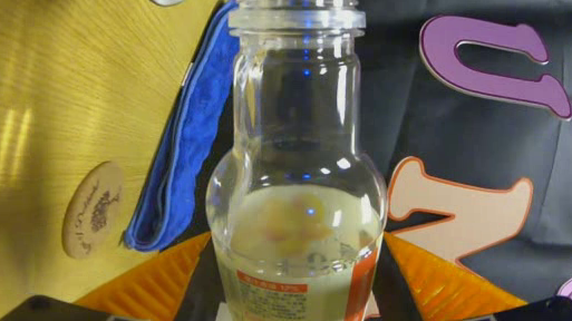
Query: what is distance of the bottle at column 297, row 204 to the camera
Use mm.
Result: 97
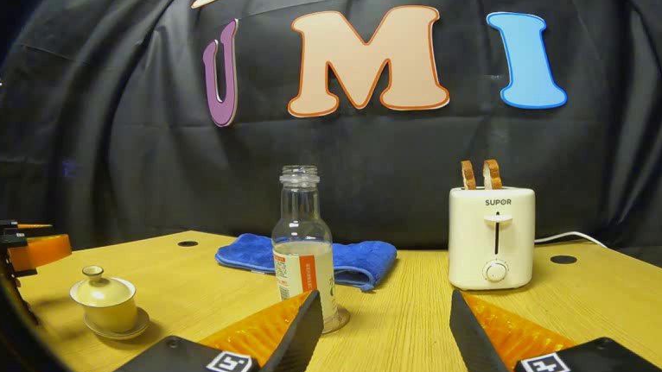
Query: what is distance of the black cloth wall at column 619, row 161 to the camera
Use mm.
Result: 360
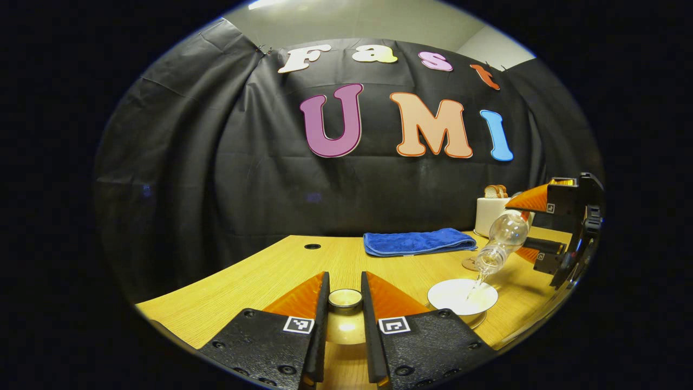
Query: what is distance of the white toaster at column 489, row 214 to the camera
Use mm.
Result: 471
